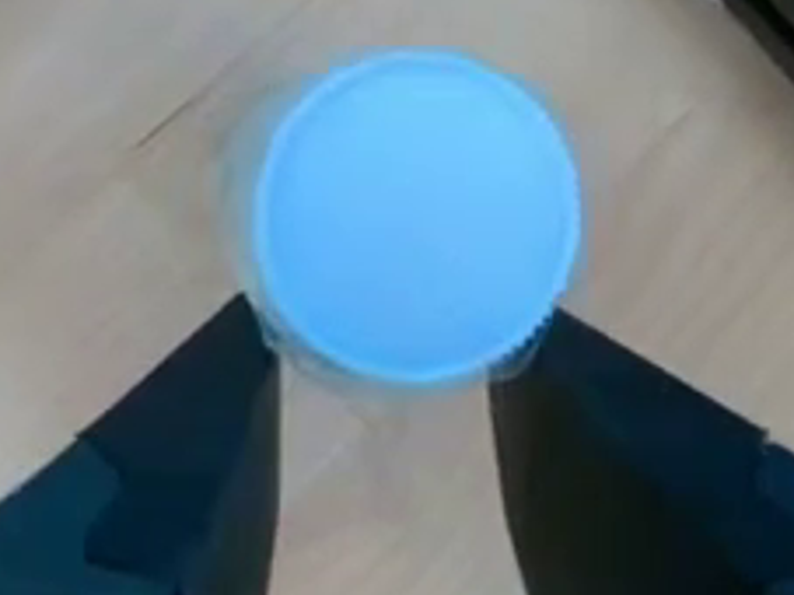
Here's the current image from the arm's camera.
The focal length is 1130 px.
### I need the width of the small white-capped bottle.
around 25 mm

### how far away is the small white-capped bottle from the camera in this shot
around 84 mm

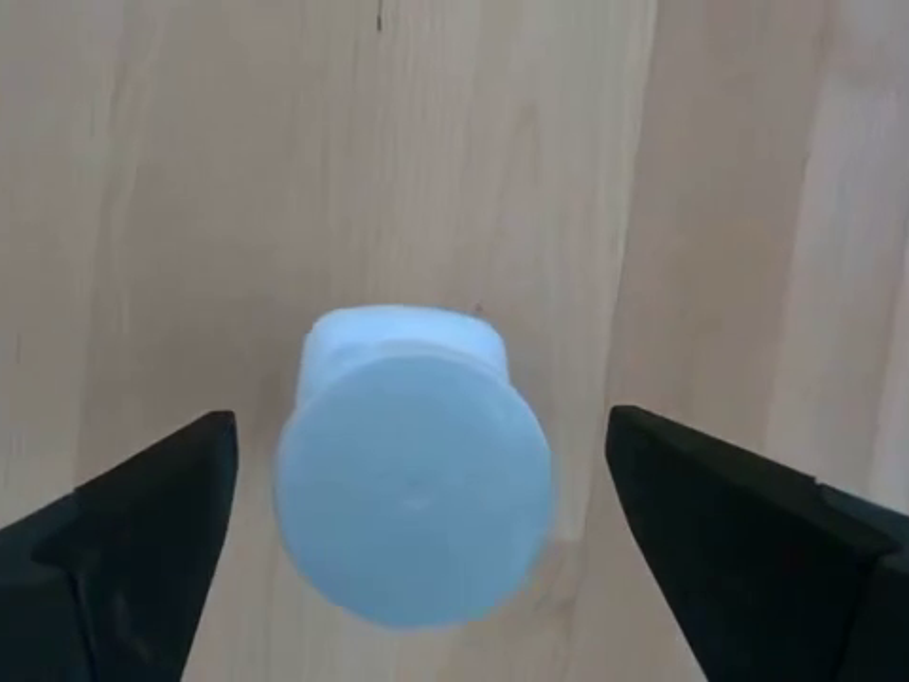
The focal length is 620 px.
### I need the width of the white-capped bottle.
around 38 mm

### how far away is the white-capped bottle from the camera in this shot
around 83 mm

